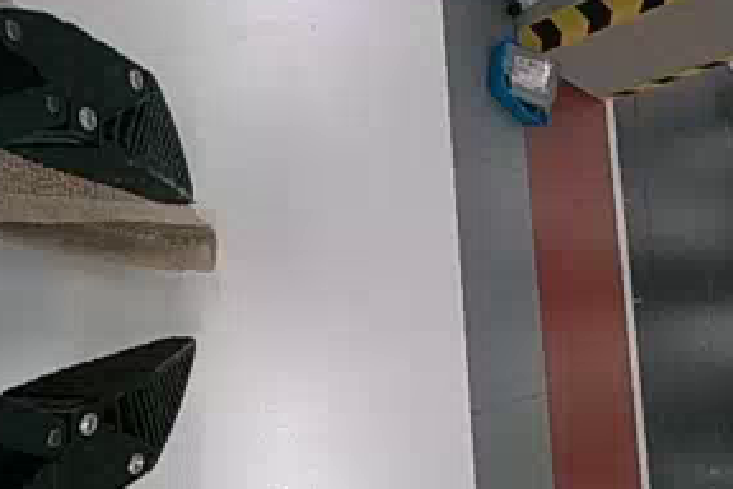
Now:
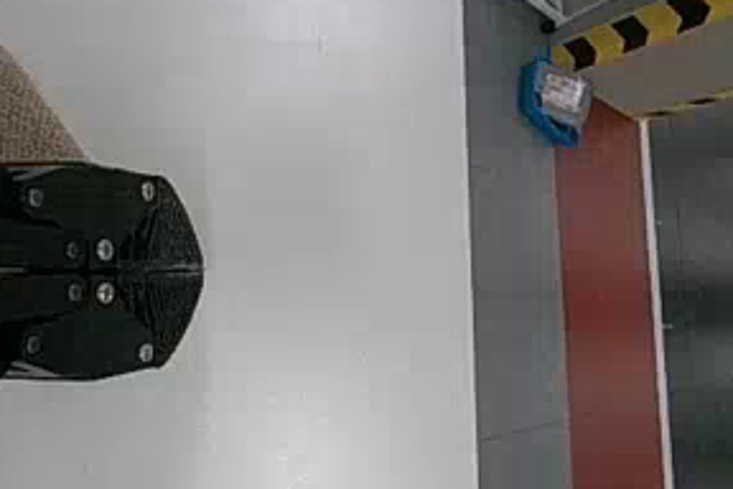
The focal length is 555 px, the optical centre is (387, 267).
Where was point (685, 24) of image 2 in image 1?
[646, 4]
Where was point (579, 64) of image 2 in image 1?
[545, 46]
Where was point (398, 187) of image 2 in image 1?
[388, 162]
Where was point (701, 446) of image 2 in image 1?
[672, 415]
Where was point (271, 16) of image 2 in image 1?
[266, 2]
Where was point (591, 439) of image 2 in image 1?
[568, 412]
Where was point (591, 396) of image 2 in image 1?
[567, 370]
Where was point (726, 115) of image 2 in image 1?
[688, 94]
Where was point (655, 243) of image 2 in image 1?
[623, 220]
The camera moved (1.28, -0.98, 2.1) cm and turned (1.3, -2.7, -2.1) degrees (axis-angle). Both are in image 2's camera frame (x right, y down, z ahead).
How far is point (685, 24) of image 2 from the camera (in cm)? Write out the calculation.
Same point in image 1: (646, 4)
Lens distortion: small
Corrected for the turn = (646, 4) rotated by (-1.3, 2.7, 2.1) degrees = (685, 23)
Parallax in y = 23 − 24 = -1 px, too small to triangulate
Depth by eye ≈ 179.3 cm
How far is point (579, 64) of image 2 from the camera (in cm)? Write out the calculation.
Same point in image 1: (545, 46)
Lens distortion: small
Corrected for the turn = (545, 46) rotated by (-1.3, 2.7, 2.1) degrees = (580, 64)
Parallax in x = 580 − 579 = 1 px, too small to triangulate
Depth by eye ≈ 207.8 cm
